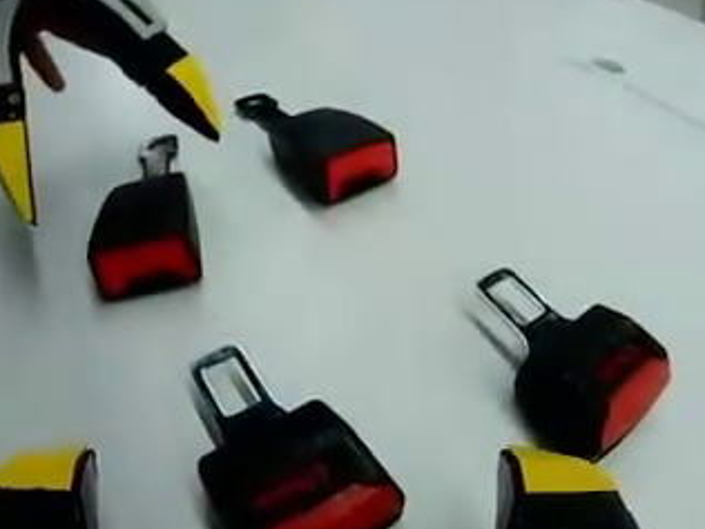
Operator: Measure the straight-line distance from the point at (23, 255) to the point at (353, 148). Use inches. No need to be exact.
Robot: 8 inches.
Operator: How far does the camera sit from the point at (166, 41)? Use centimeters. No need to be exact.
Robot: 21 centimeters.
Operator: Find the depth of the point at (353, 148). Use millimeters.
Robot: 252 millimeters.
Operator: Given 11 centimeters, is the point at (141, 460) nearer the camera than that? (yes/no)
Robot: No.
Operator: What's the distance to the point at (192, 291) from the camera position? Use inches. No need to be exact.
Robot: 9 inches.
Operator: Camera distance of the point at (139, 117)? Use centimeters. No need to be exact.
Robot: 38 centimeters.
